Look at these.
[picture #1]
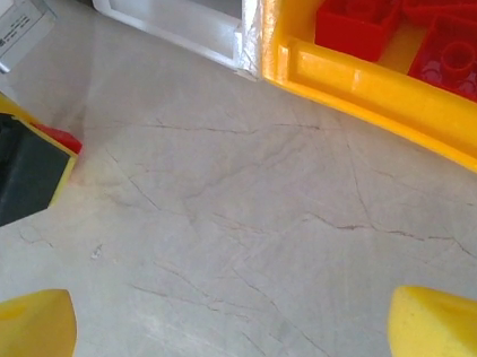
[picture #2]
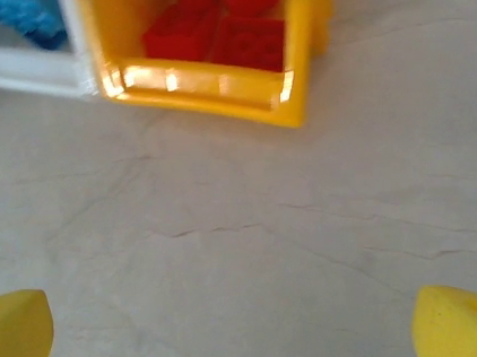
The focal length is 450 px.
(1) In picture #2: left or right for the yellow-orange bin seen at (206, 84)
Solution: Left, that's it.
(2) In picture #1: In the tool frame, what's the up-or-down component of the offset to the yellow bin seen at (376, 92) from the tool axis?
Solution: Jog 1.0 centimeters up.
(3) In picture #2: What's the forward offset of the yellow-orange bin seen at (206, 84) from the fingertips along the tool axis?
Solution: 15.1 centimeters or so.
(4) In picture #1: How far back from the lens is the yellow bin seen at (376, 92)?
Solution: I'd say 18.5 centimeters.
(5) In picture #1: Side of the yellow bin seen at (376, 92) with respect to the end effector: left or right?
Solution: I'm going with right.
